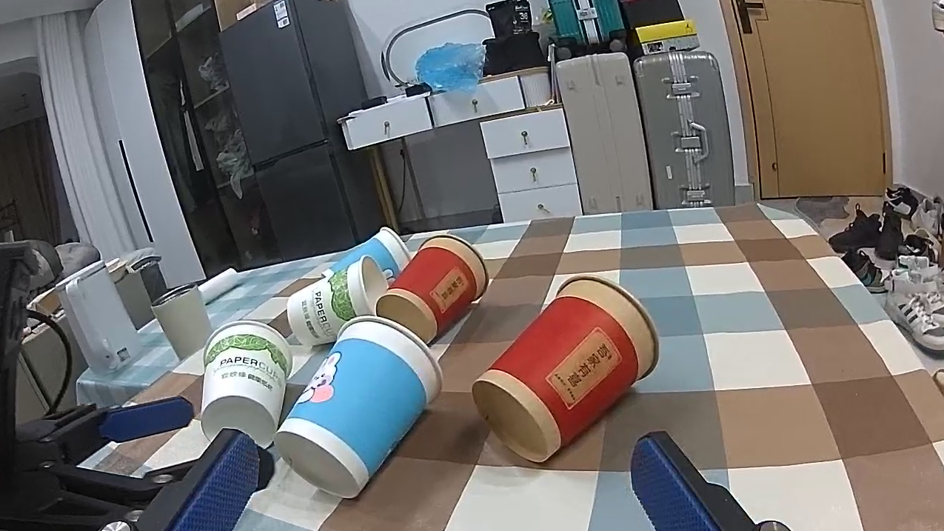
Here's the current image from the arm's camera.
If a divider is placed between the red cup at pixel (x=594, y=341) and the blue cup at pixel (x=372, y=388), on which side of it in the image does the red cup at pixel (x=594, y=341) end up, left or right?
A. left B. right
B. right
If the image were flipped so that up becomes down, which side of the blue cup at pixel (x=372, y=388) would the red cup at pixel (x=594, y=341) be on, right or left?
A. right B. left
A. right
